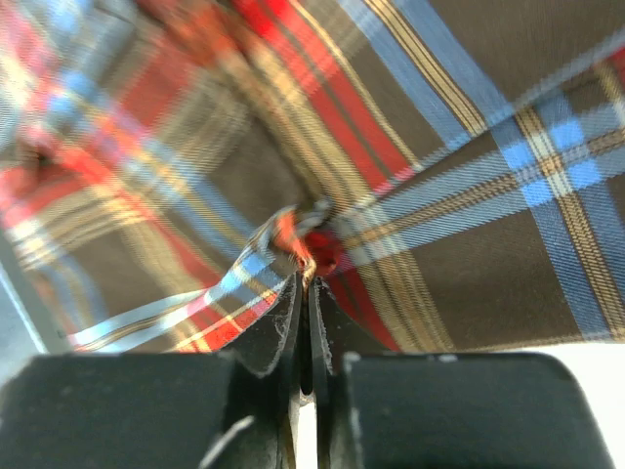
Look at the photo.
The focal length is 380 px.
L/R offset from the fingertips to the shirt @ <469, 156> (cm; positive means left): -5.3
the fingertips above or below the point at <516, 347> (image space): above
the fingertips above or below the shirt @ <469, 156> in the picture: below
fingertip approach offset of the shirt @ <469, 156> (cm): 1.7
